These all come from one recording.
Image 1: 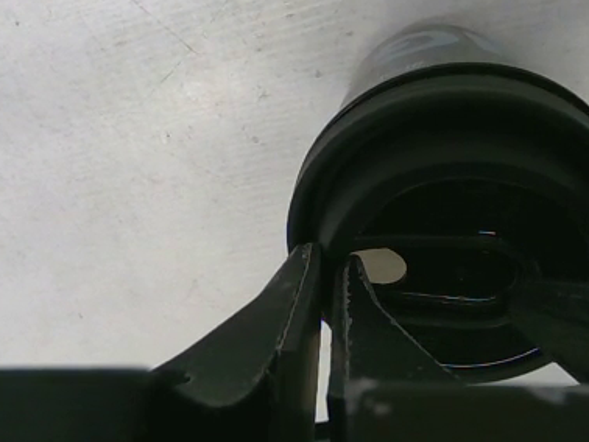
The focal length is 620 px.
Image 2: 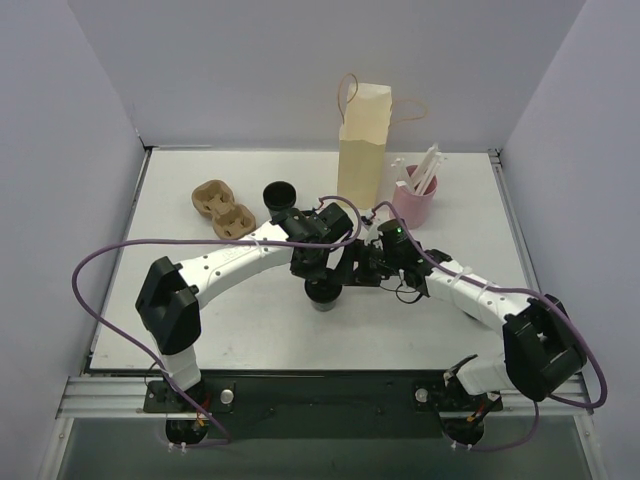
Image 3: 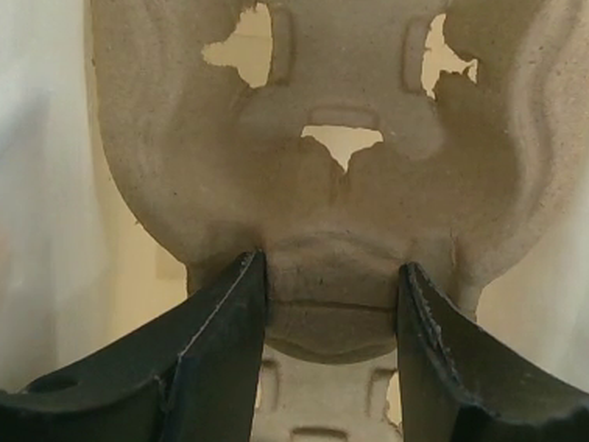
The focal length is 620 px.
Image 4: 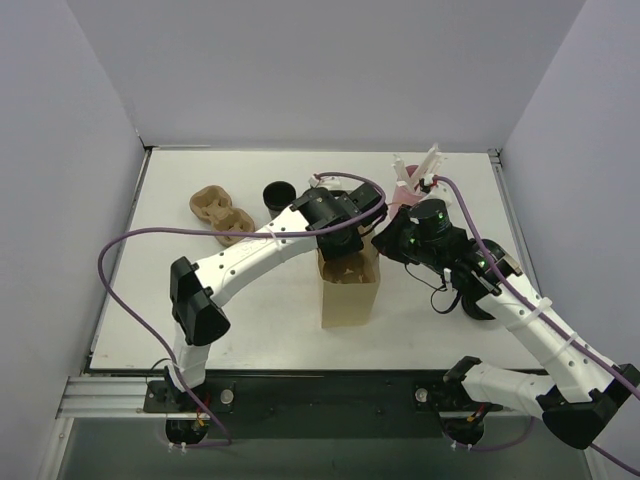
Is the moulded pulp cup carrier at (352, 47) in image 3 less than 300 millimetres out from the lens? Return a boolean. True
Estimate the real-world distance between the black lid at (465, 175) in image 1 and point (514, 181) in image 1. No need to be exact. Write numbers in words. Eleven millimetres.
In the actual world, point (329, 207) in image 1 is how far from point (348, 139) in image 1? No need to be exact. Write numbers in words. Seventeen millimetres.
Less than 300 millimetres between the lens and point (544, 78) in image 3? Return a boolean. True
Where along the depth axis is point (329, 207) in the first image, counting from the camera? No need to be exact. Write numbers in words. One hundred forty-four millimetres.
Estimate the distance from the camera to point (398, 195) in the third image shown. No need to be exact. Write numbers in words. One hundred fifty millimetres.
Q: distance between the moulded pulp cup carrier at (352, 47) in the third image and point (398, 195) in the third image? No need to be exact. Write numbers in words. Thirty-seven millimetres.
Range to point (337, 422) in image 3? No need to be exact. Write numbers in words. One hundred sixty-two millimetres.
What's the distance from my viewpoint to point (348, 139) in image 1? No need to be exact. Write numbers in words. One hundred forty millimetres.
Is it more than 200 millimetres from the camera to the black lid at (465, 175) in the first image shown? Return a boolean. False
